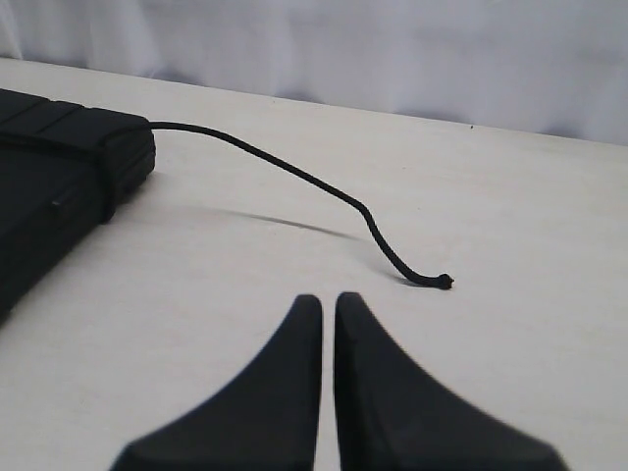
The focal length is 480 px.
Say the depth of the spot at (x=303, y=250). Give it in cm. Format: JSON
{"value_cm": 42.6}
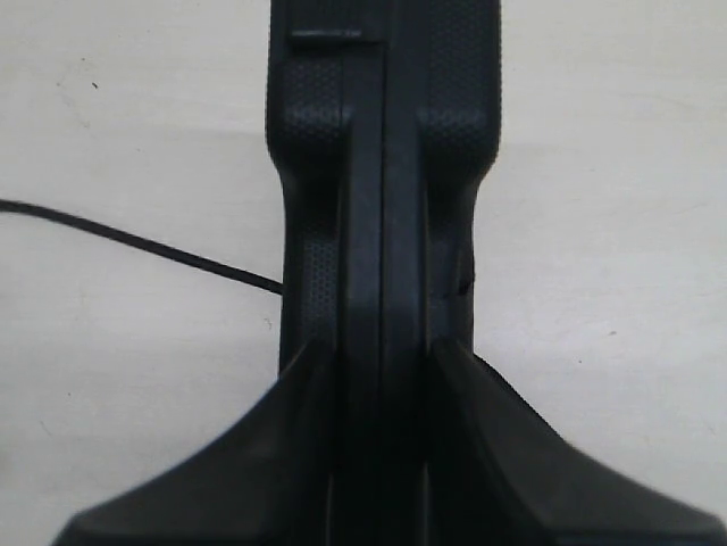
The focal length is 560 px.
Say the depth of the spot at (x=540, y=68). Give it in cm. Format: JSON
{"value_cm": 37.9}
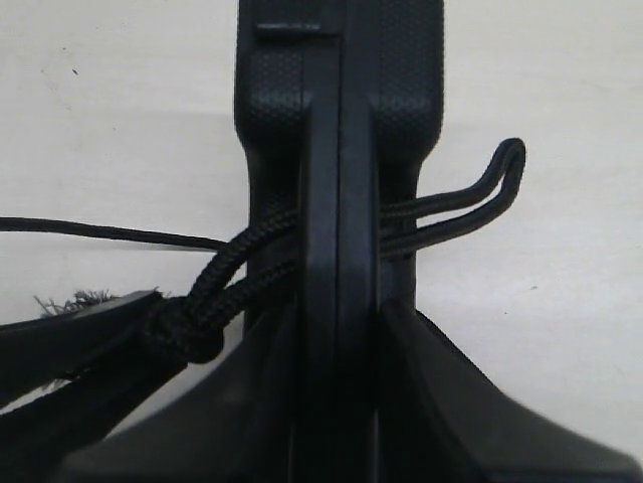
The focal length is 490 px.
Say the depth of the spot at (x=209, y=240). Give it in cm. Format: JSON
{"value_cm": 34.5}
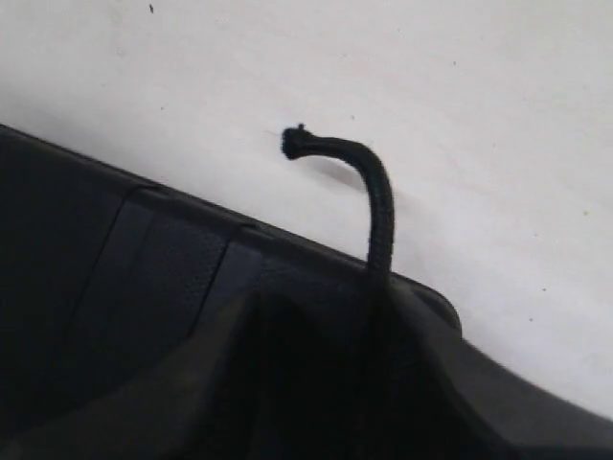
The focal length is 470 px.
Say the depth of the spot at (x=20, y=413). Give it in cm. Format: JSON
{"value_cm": 14.9}
